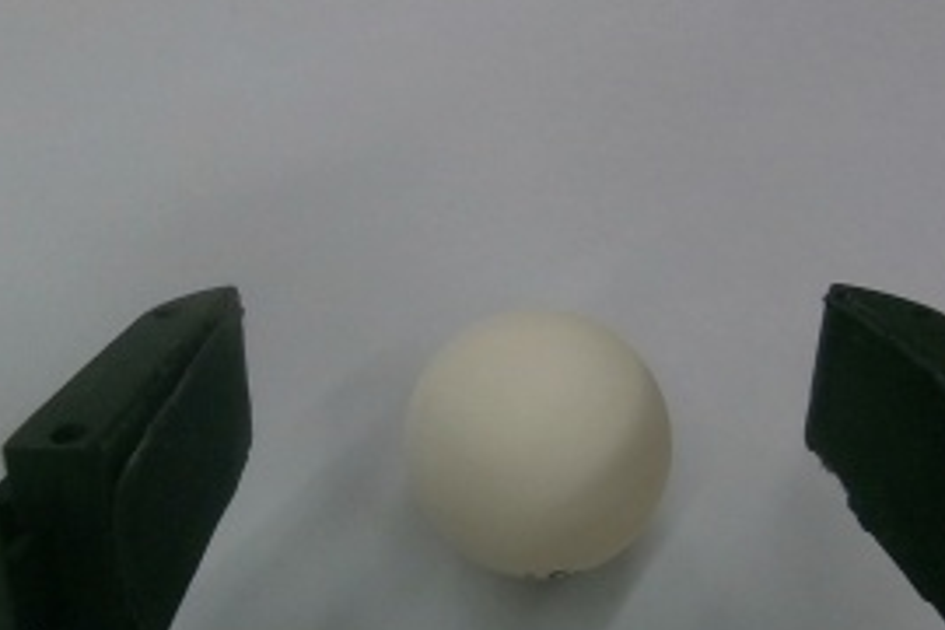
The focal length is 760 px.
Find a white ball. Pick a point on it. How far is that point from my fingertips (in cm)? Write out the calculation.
Where the fingertips would meet: at (516, 334), depth ~ 11.4 cm
White ball: at (540, 442), depth ~ 10.1 cm
Forward = object depth - fingertip depth = 10.1 - 11.4 = -1.3 cm
Right of the fingertips ~ 0.2 cm
Down from the fingertips ~ 1.4 cm
Total distance = sqrt(forward**2 + right**2 + down**2) = sqrt((-1.3)**2 + 0.2**2 + 1.4**2) = 1.9 cm
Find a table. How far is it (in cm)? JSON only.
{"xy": [446, 75], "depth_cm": 20.7}
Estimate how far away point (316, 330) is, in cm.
15.0
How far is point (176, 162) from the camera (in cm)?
17.5
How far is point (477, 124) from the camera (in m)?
0.196
